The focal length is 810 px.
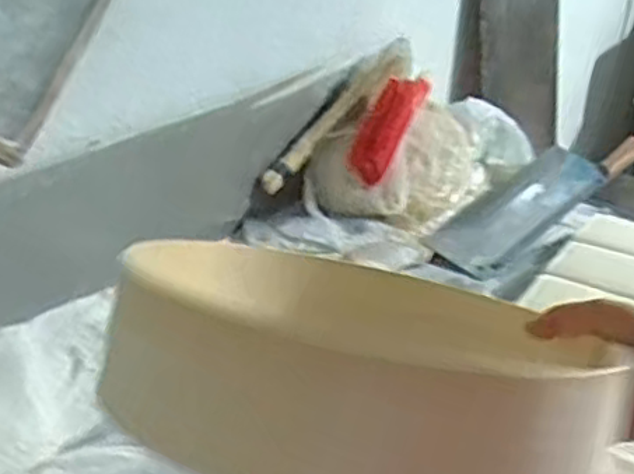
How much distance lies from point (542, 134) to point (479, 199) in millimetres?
866

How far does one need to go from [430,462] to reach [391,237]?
73.5 cm

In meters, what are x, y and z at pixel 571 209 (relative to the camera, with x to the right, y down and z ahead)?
(0.371, -0.041, 1.154)

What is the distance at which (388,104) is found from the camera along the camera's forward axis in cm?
118.1

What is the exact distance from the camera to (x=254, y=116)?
1076 mm

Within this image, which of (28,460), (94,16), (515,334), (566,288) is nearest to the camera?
(515,334)

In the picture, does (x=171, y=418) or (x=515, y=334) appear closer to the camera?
(x=171, y=418)

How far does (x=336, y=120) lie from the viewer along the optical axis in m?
1.142

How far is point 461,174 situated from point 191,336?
86.6 centimetres

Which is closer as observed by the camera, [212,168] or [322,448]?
[322,448]

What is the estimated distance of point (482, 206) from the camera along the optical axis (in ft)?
3.806

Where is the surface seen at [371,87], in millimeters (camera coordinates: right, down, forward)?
(80, -217, 1182)

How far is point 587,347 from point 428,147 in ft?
2.170

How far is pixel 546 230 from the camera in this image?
1.131m

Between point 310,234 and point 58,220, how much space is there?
0.331m

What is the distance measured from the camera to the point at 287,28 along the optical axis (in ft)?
3.832

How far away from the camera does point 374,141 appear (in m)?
1.138

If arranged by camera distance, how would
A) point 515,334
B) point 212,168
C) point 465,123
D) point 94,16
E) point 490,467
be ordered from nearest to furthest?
1. point 490,467
2. point 515,334
3. point 94,16
4. point 212,168
5. point 465,123

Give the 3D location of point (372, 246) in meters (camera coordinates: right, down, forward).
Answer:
(0.075, 0.013, 1.070)

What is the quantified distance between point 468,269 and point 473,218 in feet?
0.315

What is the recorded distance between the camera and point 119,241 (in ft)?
3.235

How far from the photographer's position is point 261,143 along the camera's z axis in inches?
42.78

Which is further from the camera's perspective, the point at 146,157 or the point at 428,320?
the point at 146,157
